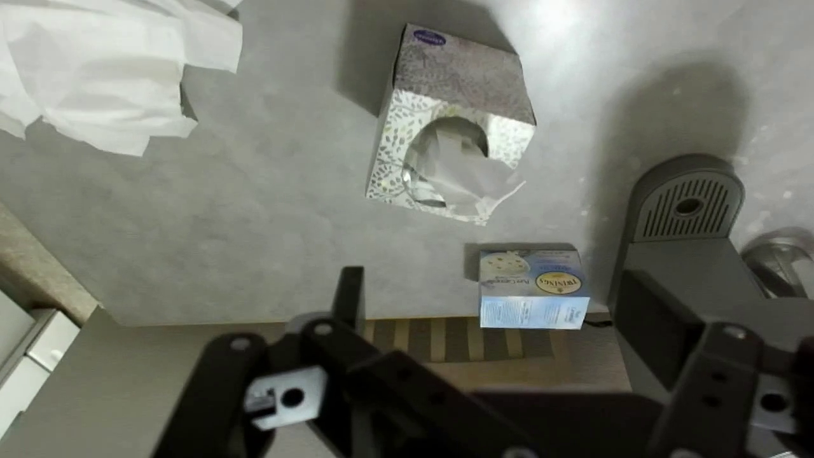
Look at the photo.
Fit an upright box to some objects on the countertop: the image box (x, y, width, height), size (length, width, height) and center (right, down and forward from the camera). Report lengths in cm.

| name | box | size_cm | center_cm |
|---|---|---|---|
| crumpled white tissue | [406, 127, 119, 91] | [10.3, 4.6, 20.9] | [3.4, -8.0, 38.9] |

